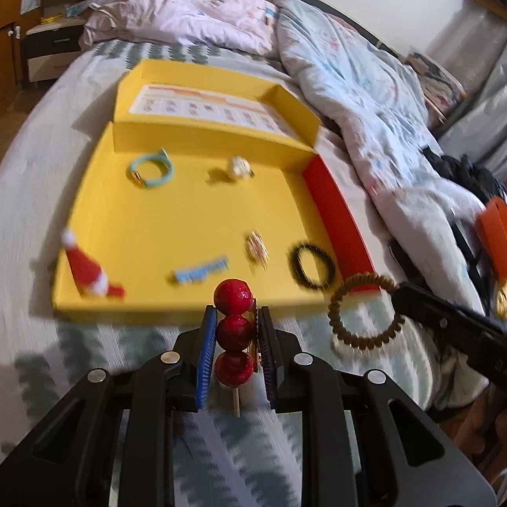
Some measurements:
Suppose the left side of the image were blacked out. Would the part of the yellow box at <174, 216> be hidden?
yes

Rotate this picture by 180°. Which side is the Santa hat clip at <87, 268> on relative to the white charm, right or left?
right

If this photo were mirrored top-to-bottom, would the Santa hat clip at <87, 268> appear on the right or left of the white charm?
left

Using a depth slice that isolates whichever of the white charm and the Santa hat clip at <87, 268> is nearer, would the slice contain the Santa hat clip at <87, 268>?
yes

